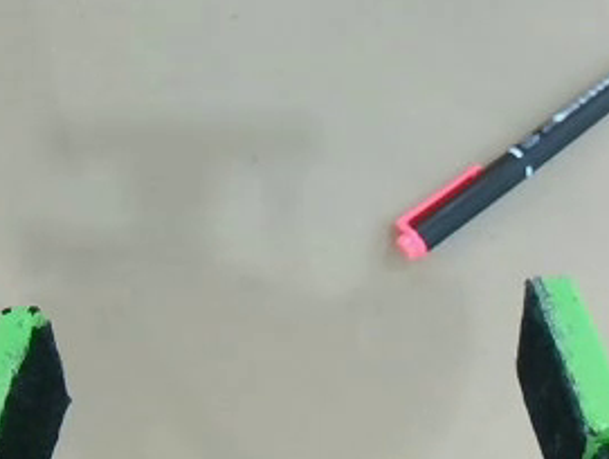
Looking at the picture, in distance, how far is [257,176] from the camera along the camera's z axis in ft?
0.808

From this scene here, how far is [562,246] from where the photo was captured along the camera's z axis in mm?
263

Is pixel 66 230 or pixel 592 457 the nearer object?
pixel 592 457

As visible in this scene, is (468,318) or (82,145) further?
(468,318)

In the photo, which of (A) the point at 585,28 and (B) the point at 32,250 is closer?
(B) the point at 32,250

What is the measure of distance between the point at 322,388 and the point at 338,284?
3.3cm

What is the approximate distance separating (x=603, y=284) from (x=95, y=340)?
167mm

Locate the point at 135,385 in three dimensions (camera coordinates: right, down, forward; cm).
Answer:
(-5.0, 4.8, 24.2)

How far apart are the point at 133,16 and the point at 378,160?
0.088 metres

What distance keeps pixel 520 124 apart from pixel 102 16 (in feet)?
0.453

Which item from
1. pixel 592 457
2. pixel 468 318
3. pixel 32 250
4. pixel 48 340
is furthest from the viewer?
pixel 468 318

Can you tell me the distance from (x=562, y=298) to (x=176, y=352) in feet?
0.481

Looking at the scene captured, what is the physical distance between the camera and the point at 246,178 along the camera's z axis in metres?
0.246

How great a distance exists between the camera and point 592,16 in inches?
10.38

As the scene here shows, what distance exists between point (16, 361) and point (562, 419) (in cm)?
7.9

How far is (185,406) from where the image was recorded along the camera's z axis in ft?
0.802

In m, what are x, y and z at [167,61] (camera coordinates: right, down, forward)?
(-0.042, -0.050, 0.241)

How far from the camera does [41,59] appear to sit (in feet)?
0.772

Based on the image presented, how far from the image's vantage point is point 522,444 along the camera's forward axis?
263 mm

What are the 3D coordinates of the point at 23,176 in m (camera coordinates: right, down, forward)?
(-0.084, -0.015, 0.235)

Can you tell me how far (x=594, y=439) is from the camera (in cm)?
9.7

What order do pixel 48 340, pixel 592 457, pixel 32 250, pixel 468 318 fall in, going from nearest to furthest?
pixel 592 457 < pixel 48 340 < pixel 32 250 < pixel 468 318

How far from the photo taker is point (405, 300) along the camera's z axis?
25.5 centimetres
